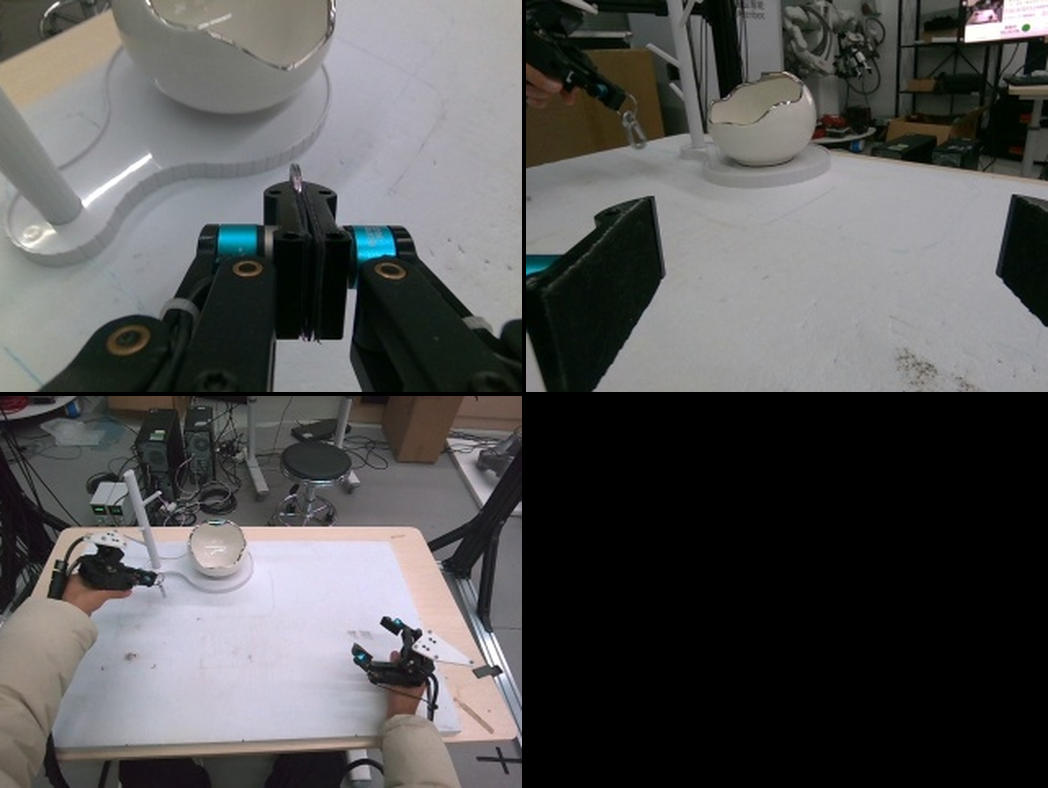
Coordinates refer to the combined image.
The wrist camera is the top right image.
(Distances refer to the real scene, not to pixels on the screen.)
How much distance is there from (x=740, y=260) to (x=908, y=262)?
115mm

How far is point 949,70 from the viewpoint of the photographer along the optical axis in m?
2.66

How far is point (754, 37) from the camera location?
1798 mm

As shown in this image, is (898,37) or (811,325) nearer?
(811,325)

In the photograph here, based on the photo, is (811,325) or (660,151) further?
(660,151)

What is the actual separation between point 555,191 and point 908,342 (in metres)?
0.44

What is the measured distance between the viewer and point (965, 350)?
160 millimetres

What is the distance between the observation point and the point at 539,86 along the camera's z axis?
0.39m

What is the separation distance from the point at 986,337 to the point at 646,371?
0.529ft

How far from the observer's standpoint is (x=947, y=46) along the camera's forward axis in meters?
2.58

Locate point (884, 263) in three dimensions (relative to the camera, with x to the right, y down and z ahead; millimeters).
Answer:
(64, 45, 232)

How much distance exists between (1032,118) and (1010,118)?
0.98 metres

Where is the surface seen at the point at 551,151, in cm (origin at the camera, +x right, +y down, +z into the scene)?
(-88.7, -16.9, 133.1)

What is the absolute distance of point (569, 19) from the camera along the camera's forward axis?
1.367 ft

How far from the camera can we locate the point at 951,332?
17.1cm

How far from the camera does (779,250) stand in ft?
0.85

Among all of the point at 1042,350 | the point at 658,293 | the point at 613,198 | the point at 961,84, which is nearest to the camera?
the point at 1042,350
